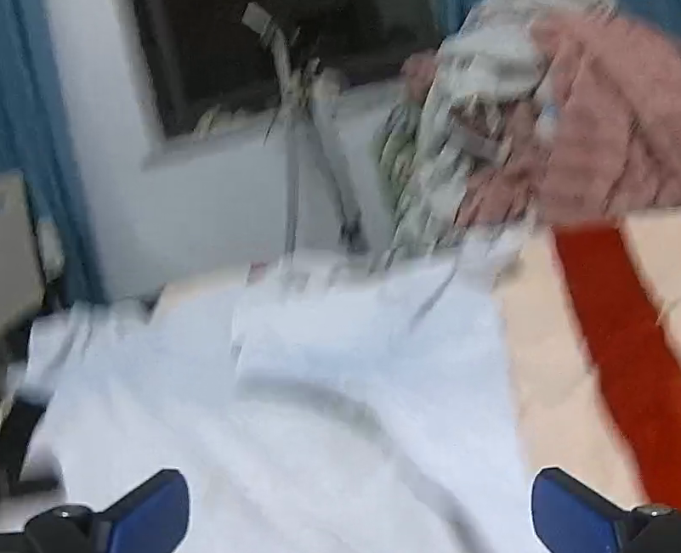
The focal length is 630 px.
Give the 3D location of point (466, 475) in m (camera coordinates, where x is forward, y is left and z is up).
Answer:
(0.352, -0.074, -0.116)

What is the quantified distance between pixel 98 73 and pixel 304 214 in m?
0.888

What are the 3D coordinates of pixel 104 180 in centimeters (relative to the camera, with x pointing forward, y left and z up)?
(200.6, 79.0, 33.2)

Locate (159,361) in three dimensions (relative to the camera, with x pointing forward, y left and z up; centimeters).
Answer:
(61.4, 18.3, -8.3)

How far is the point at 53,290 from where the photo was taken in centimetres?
191.2

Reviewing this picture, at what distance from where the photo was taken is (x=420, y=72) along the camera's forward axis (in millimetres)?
1451

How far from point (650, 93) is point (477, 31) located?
42.4cm

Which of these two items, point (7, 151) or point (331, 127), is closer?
point (331, 127)

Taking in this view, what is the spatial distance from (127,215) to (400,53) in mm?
1027

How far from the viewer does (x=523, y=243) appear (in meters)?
0.685

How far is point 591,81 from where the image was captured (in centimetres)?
113.8

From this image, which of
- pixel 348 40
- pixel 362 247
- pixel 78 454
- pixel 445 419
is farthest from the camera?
pixel 348 40

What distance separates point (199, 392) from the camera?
0.540 metres

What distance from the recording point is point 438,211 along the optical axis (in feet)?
4.473

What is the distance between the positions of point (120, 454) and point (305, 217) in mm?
1333

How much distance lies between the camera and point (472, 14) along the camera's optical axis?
1478mm

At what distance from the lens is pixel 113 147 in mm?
1978

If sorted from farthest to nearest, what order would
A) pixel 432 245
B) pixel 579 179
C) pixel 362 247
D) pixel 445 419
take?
pixel 362 247
pixel 432 245
pixel 579 179
pixel 445 419

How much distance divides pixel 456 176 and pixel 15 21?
157.4 centimetres

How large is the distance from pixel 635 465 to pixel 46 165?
79.53 inches

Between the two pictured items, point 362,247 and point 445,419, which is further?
point 362,247

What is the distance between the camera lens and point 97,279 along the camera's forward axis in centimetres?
204.4

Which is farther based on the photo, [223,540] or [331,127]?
[331,127]
